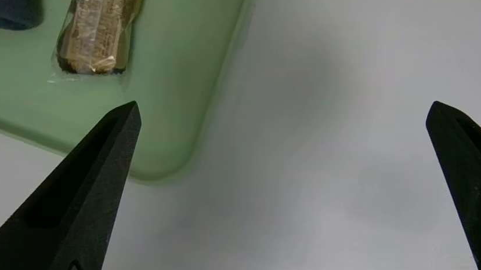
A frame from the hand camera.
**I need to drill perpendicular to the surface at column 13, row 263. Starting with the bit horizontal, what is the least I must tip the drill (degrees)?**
Approx. 33°

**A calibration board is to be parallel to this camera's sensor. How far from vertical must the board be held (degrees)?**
Approx. 84°

